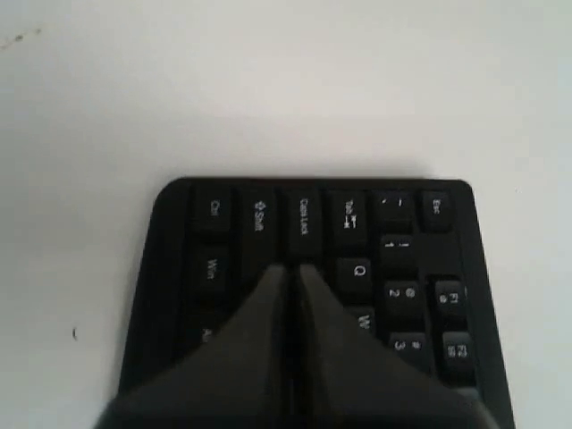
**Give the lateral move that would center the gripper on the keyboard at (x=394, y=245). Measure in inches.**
Right: 1.7 inches.

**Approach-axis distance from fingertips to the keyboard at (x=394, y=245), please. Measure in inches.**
Approx. 2.4 inches.

